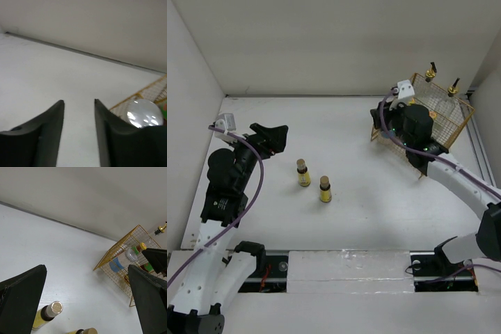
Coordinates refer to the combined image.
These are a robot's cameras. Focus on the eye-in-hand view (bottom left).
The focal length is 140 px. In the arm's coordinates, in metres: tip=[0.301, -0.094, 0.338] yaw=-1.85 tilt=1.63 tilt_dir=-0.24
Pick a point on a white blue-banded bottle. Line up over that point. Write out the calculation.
White blue-banded bottle: at (116, 265)
Going straight down, the gripper lands at: (16, 330)
Offset right in the image ≈ 0.279 m
Offset up in the image ≈ 0.260 m
Image right, in the arm's axes = (cos(yaw), sin(yaw)) = (cos(-1.85), sin(-1.85)) = (-0.276, -0.961)
Image up, in the arm's axes = (-sin(yaw), cos(yaw)) = (0.961, -0.276)
Move = offset right × image right + offset up × image up = 0.279 × (-0.276, -0.961) + 0.260 × (0.961, -0.276) = (0.173, -0.340) m
New position = tip + move = (0.301, -0.094) + (0.173, -0.340) = (0.474, -0.434) m
Length of the move = √(0.173² + (-0.340)²) = 0.381 m
Lined up already (within 0.02 m)? 0.381 ≥ 0.02, so no
